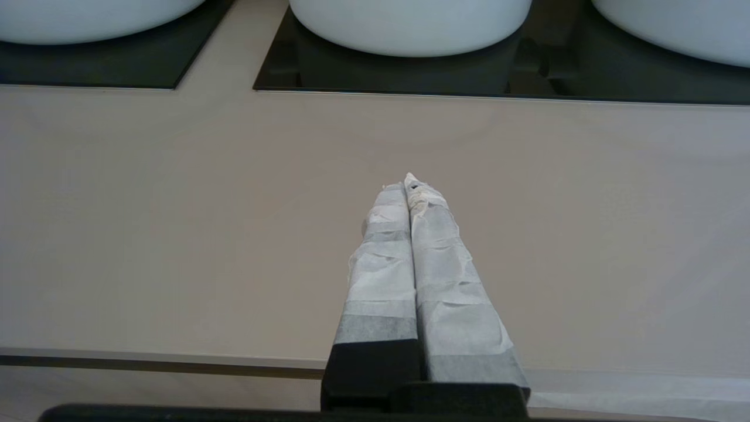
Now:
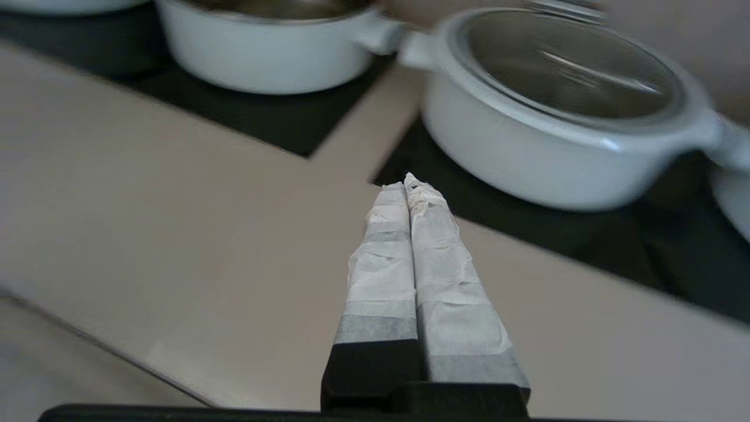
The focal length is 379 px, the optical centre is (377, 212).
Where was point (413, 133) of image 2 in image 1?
[287, 33]
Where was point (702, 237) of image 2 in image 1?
[598, 42]
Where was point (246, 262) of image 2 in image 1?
[127, 205]
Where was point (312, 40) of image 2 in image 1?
out of view
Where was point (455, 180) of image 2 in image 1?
[345, 61]
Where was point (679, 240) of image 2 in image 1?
[579, 51]
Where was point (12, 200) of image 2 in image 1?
out of view
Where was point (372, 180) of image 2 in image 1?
[255, 86]
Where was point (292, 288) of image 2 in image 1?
[191, 212]
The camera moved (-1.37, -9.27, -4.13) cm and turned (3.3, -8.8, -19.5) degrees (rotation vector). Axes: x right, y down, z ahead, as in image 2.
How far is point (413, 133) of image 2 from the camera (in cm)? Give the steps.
Match in image 1: (287, 33)
Lens distortion: small
Without the rotation = (287, 33) rotated by (-3.3, 8.8, 19.5) degrees = (406, 51)
Disparity in y = 51 - 133 = -82 px
Pixels from centre = 51 - 212 = -161 px
Depth = (focal length * move down - pixels from centre * move ahead) / disparity = (379 * (-9.27) - (-161) * (-4.13)) / (-82) = (-3513.33 - 664.93) / (-82) = -4178.26 / (-82) = 51.0 cm
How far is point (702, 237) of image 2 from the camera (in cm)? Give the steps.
Match in image 1: (598, 42)
Lens distortion: small
Without the rotation = (598, 42) rotated by (-3.3, 8.8, 19.5) degrees = (725, 150)
Disparity in y = 150 - 237 = -87 px
Pixels from centre = 150 - 212 = -62 px
Depth = (focal length * move down - pixels from centre * move ahead) / disparity = (379 * (-9.27) - (-62) * (-4.13)) / (-87) = (-3513.33 - 256.06) / (-87) = -3769.39 / (-87) = 43.3 cm
